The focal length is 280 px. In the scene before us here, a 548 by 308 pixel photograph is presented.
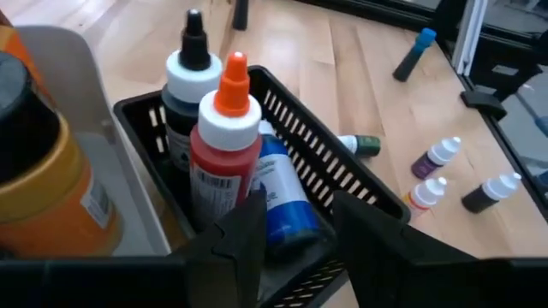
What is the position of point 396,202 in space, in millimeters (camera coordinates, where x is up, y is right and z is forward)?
(-27, 71, 162)

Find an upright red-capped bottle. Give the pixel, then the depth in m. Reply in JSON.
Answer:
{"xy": [225, 145], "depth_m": 0.117}

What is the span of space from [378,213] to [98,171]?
18.9cm

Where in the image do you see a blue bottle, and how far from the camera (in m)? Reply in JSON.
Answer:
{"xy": [281, 198], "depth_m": 0.164}

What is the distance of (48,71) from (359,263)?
20.3 cm

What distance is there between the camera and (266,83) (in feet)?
0.692

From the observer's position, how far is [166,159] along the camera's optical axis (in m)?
0.205

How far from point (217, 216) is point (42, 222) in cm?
7.9

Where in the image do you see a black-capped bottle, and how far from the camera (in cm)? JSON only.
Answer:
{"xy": [189, 81], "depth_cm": 13.1}

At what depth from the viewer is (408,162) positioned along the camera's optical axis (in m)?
0.269

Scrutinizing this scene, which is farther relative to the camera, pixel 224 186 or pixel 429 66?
pixel 429 66

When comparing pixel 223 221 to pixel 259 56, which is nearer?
pixel 223 221

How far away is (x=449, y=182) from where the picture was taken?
0.865ft

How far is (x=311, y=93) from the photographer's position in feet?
0.994

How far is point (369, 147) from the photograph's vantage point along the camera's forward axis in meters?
0.247

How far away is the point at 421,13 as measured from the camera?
0.485 metres

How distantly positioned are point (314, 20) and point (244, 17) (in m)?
0.124

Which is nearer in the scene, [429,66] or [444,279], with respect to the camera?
[444,279]

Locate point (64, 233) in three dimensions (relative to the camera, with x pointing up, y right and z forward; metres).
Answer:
(-0.033, -0.090, 0.117)

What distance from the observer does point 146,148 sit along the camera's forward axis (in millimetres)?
192
